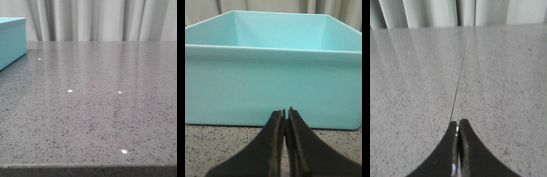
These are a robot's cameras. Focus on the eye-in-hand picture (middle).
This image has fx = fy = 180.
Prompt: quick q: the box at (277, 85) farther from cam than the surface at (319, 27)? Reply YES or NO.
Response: NO

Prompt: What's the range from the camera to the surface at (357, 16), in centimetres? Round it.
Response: 62

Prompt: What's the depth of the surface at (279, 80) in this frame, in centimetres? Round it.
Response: 19

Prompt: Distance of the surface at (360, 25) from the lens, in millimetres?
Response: 648

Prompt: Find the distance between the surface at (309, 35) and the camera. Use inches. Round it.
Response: 18

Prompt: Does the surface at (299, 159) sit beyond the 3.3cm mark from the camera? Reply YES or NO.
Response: YES

